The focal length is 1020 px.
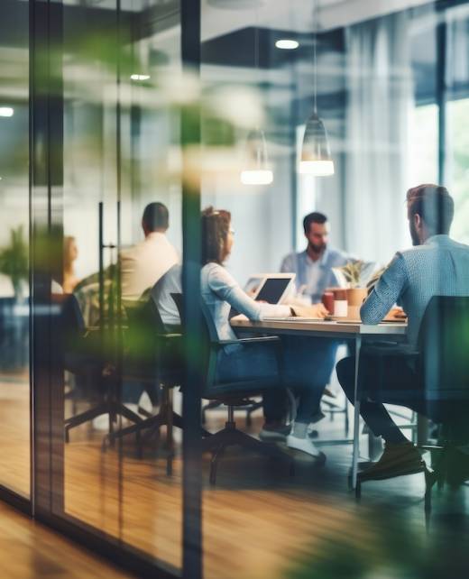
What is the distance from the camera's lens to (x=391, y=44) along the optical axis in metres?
3.38

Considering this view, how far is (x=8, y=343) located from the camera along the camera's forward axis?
5.21m

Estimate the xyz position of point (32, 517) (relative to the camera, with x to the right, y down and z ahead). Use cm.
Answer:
(-91, 103, 461)

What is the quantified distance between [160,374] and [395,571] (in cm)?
114

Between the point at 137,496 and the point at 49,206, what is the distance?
5.12 feet

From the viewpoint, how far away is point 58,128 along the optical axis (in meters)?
4.43

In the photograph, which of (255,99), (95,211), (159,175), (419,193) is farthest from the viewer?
(255,99)

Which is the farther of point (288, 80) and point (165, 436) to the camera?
point (288, 80)

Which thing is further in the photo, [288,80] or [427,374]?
[288,80]

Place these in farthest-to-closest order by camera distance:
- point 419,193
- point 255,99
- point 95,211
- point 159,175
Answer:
1. point 255,99
2. point 95,211
3. point 159,175
4. point 419,193

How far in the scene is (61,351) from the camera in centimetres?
448

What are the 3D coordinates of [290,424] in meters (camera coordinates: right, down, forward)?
(0.27, 0.65, 4.89)

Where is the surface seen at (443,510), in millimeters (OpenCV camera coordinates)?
(539, 569, 2621)

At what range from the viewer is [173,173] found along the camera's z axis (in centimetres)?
321

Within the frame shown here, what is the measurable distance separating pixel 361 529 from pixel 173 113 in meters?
1.40

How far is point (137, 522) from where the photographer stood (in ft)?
11.6

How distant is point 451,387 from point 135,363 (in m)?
1.39

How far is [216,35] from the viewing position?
382cm

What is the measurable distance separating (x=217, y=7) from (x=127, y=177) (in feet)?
6.45

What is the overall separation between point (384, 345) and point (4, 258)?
6.80 ft

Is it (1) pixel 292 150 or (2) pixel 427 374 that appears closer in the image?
(2) pixel 427 374

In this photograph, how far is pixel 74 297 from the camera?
4.25 meters

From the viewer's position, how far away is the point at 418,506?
2.68m
